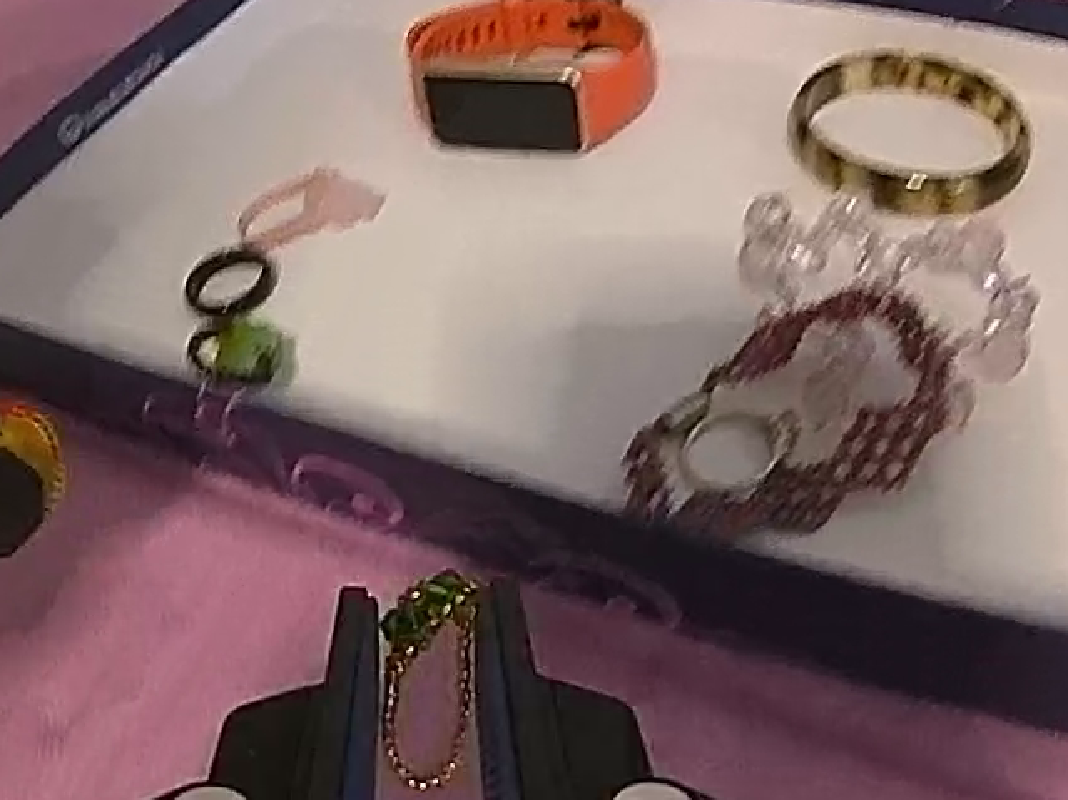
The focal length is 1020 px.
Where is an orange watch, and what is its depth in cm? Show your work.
Position in the image: (518, 72)
Opposite edges: (413, 77), (655, 66)
Size in the image = sqrt((655 - 413)**2 + (77 - 66)**2) = 242 px
True size ~ 6.2 cm
Distance from the camera = focal length * true size / size in the image = 1020 * 6.2 / 242 = 26.1 cm
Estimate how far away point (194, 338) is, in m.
0.222
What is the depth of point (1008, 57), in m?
0.230
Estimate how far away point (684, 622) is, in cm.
15.4
